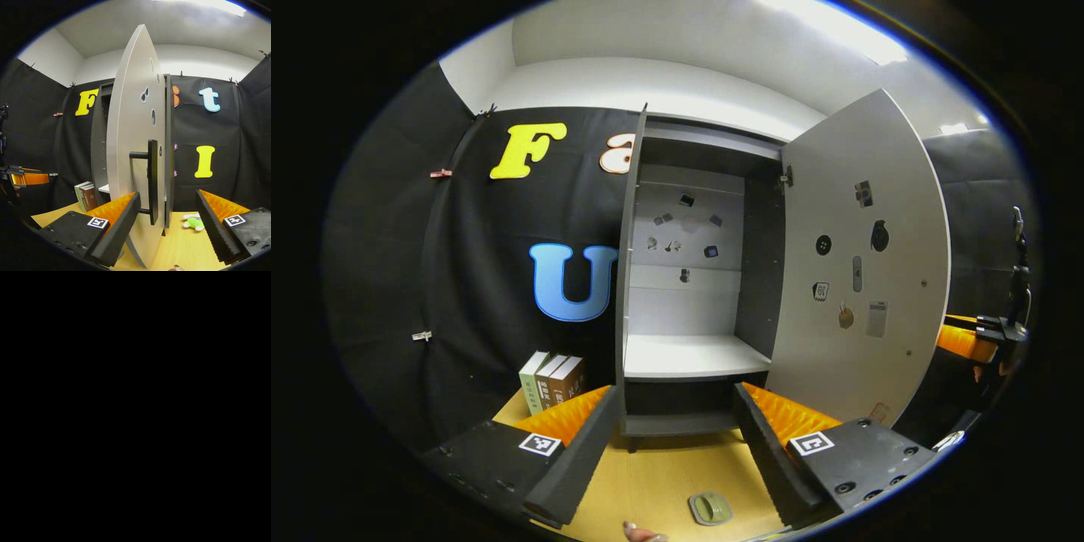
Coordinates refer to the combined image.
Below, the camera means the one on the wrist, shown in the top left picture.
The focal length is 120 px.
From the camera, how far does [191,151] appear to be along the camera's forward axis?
87.9 centimetres

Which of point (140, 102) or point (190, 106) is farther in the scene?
point (190, 106)

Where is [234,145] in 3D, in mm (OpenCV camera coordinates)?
(839, 100, 783)

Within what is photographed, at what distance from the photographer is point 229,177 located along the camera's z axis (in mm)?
761

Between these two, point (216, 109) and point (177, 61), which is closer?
point (216, 109)

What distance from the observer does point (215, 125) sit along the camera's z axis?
33.40 inches

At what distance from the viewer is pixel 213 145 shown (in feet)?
2.745

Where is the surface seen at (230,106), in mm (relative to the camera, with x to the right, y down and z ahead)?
(851, -319, 825)

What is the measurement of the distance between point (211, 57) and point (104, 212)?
1.834m

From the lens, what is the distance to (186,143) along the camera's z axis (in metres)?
0.895

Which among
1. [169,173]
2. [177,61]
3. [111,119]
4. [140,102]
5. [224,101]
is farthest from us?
[177,61]

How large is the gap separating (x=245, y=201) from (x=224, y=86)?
4.152 feet

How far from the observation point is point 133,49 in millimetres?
165

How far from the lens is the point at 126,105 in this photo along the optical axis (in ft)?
0.503

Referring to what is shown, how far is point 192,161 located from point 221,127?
428 mm

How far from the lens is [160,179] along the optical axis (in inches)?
14.19

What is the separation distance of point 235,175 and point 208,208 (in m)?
1.101
